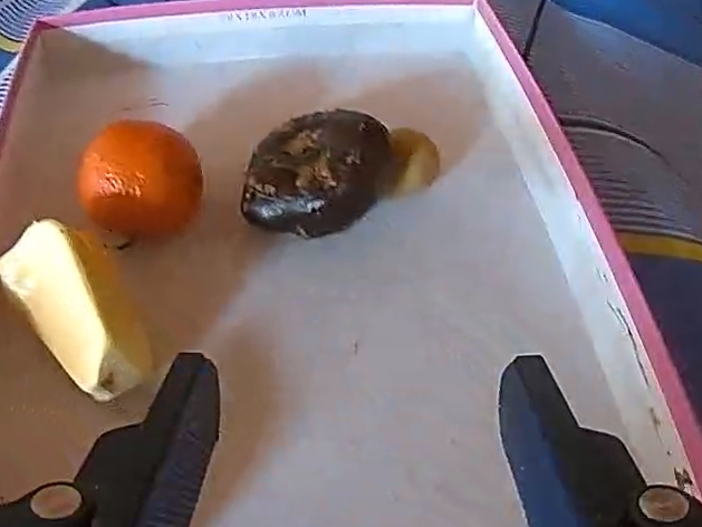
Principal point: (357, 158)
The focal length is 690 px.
**Question:** What is the 3D position of the dark slice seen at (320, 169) relative to the camera, given as x, y, z in millimeters with axes x forward, y right, z down?
**Answer:** 205, -10, -6

